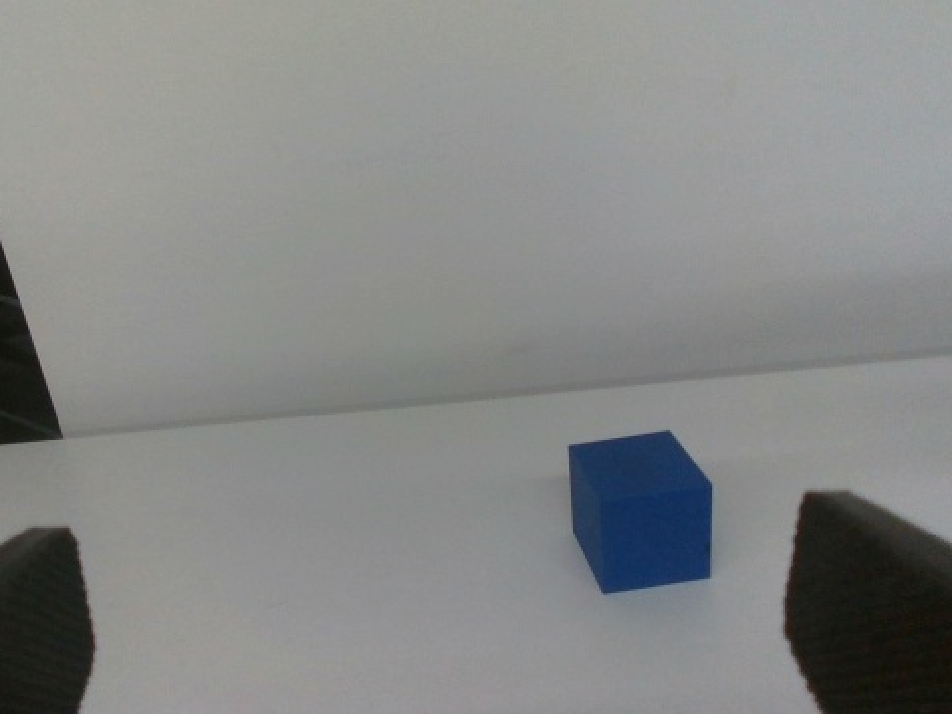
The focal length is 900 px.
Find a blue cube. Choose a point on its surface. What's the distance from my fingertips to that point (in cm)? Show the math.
Where the fingertips would meet: at (438, 577), depth ≈ 11.9 cm
Blue cube: at (639, 512), depth ≈ 39.0 cm
Ahead = object depth − fingertip depth = 39.0 − 11.9 = 27.1 cm
Right of the fingertips ≈ 9.6 cm
Down from the fingertips ≈ 3.7 cm
Total distance = √(ahead² + right² + down²) = √(27.1² + 9.6² + 3.7²) = 29.0 cm
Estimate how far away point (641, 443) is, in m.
0.426
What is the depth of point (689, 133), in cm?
56.0
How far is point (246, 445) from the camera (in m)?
0.564
